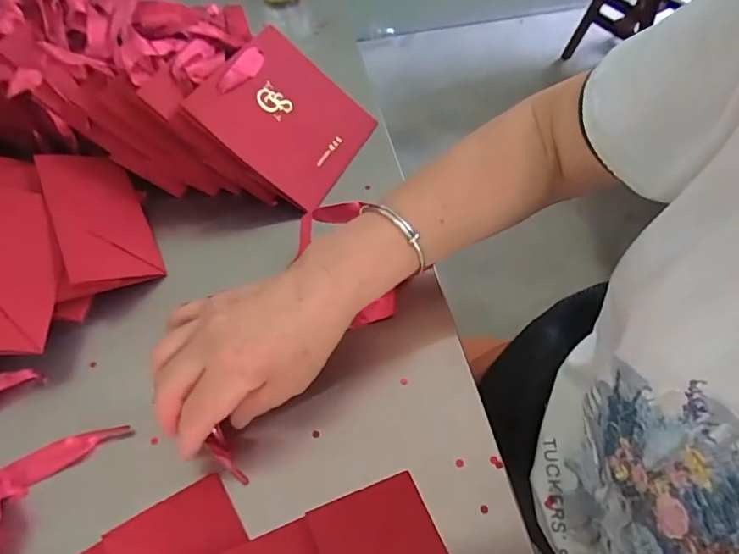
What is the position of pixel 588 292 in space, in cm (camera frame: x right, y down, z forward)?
(19.5, 1.4, 46.5)

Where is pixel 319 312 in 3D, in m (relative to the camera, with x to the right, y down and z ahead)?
(-0.030, 0.021, 0.315)

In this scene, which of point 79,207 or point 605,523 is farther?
point 79,207

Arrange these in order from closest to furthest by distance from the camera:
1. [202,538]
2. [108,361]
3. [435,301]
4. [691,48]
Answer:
[691,48] → [202,538] → [108,361] → [435,301]

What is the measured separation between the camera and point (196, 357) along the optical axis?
0.301 metres

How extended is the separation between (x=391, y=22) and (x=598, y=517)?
207.2cm

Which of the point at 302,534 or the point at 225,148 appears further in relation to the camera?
the point at 225,148

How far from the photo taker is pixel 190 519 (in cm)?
30.8

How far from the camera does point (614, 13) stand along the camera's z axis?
186.7 cm

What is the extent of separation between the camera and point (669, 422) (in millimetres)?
249

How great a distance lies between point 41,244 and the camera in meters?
0.400

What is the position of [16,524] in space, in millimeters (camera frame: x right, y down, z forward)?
(-218, 153, 321)

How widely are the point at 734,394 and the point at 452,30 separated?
7.469ft

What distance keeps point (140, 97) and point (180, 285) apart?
0.741ft

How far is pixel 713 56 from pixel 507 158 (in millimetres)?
128

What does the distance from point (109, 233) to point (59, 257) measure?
0.138 feet

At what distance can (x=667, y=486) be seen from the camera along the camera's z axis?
261 mm

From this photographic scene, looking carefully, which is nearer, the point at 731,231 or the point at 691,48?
the point at 731,231

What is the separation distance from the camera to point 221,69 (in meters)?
0.450

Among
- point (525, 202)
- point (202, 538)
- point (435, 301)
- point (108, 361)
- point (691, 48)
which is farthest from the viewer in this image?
point (435, 301)

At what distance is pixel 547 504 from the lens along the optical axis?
0.363 meters

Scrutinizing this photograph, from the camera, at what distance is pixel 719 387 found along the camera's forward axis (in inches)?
8.69

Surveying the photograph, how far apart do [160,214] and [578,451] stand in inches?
15.80
